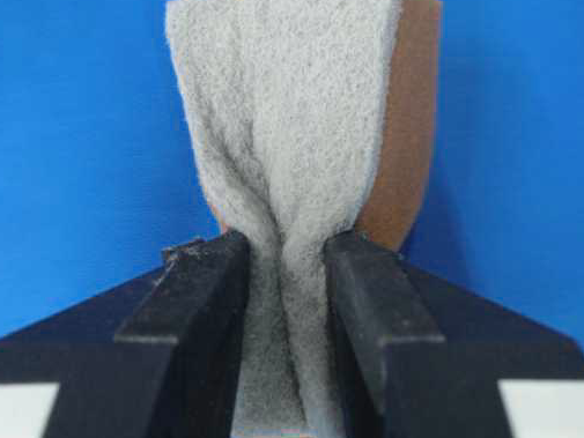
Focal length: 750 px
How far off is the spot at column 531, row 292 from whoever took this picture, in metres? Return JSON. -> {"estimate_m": 0.170}
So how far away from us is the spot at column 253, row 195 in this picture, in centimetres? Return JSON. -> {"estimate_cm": 16.1}
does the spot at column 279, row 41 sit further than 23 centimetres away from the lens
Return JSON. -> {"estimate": false}
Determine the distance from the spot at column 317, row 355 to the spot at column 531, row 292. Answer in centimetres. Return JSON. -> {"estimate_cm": 5.2}
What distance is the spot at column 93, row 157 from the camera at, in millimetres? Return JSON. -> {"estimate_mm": 184}
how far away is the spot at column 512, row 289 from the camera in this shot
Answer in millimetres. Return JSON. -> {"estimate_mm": 170}
